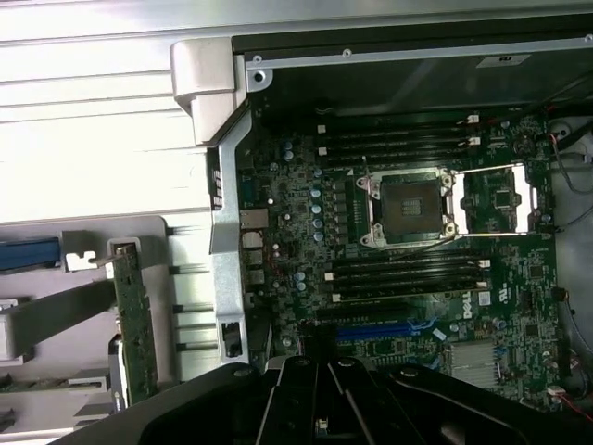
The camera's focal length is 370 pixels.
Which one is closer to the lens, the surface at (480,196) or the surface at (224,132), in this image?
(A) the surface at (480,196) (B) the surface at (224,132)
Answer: B
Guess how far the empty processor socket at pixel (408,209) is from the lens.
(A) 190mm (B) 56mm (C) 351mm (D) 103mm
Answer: C
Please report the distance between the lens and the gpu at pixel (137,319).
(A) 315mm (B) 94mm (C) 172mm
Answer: A
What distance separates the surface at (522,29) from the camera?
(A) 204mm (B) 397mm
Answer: A
